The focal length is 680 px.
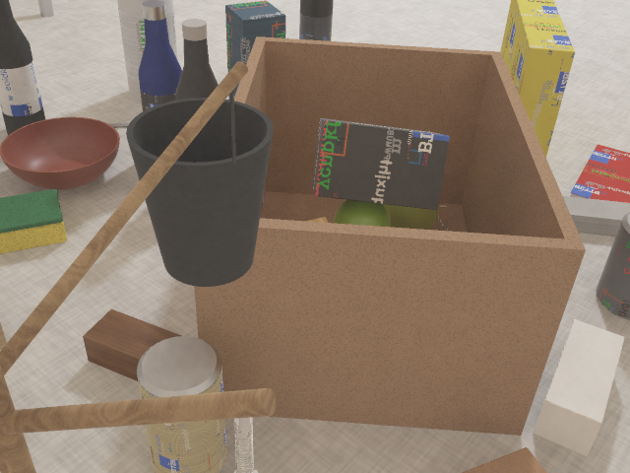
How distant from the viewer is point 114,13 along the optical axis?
1.53 m

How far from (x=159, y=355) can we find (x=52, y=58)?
96.5 cm

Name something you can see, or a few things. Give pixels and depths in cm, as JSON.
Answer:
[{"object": "block", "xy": [122, 342], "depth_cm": 66.9}, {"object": "box", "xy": [379, 164], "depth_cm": 64.6}, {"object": "bowl", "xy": [61, 152], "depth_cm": 100.7}, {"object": "cup", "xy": [205, 195], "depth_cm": 32.2}]

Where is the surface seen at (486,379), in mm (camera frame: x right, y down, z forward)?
(151, 126, 600)

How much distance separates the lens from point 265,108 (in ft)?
2.89

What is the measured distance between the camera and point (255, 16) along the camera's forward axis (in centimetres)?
93.8

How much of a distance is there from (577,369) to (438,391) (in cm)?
14.4

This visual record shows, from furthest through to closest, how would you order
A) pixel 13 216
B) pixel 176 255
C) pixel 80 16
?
pixel 80 16
pixel 13 216
pixel 176 255

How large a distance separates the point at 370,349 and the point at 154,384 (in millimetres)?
184

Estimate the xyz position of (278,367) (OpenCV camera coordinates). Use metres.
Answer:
(-0.033, 0.116, 0.606)

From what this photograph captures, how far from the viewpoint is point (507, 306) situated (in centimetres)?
54.9

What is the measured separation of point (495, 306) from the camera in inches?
21.65

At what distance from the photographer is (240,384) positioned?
62.3 cm

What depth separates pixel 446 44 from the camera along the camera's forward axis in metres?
1.46

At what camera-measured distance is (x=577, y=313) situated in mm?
783

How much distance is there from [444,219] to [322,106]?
22.3cm

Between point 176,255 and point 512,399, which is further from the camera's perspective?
point 512,399
